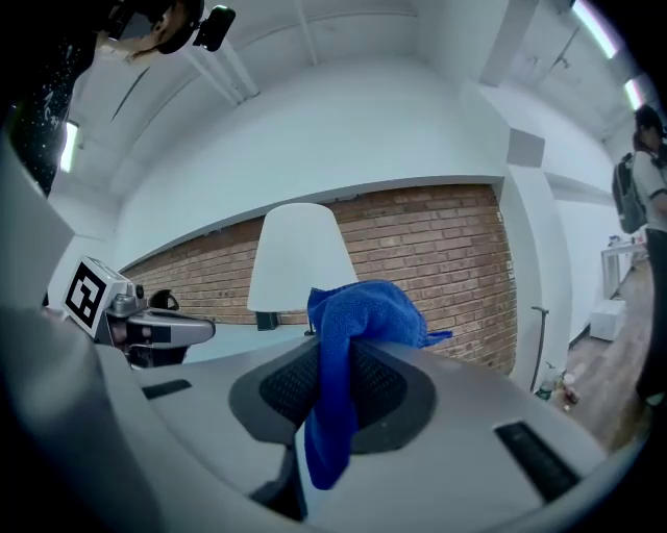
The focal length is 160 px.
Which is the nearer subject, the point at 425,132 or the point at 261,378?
the point at 261,378

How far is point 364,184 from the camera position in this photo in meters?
0.738

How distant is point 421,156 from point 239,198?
1.083 meters

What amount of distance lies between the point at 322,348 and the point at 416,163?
0.928 metres

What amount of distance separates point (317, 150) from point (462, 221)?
3.045 ft

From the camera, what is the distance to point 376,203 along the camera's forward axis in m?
0.845

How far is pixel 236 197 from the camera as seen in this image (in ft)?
2.806

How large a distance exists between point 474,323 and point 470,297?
0.158m

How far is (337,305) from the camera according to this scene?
10.1 centimetres

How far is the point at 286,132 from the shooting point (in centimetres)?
85.0

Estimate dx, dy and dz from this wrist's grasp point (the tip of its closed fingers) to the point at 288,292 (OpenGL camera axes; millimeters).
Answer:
(-57, 13, -95)

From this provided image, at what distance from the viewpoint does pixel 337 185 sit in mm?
749

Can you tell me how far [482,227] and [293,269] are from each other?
107.8cm

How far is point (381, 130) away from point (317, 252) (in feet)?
3.126

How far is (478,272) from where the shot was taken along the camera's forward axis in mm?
712

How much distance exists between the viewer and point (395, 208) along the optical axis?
2.710ft

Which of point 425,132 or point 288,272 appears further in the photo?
point 425,132

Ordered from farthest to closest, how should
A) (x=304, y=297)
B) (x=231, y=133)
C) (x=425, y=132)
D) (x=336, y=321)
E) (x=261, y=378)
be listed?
(x=231, y=133) → (x=425, y=132) → (x=304, y=297) → (x=336, y=321) → (x=261, y=378)

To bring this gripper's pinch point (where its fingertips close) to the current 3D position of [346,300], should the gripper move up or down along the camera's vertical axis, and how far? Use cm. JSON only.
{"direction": "up", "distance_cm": 2.7}

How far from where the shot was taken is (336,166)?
0.761m

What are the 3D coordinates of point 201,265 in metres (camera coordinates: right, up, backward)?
(-1.063, -0.034, -1.022)

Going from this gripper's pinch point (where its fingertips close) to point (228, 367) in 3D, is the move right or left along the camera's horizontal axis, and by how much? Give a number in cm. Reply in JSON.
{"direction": "left", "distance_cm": 4.0}

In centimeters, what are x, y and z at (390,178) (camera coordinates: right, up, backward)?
(26.8, 41.5, -70.9)

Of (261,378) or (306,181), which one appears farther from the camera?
(306,181)

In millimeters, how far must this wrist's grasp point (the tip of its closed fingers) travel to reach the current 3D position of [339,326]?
18

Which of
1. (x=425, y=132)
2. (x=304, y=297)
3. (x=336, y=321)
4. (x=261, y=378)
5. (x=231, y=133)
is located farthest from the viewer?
(x=231, y=133)

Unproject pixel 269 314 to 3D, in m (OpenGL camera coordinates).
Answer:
(-0.350, -0.279, -0.763)
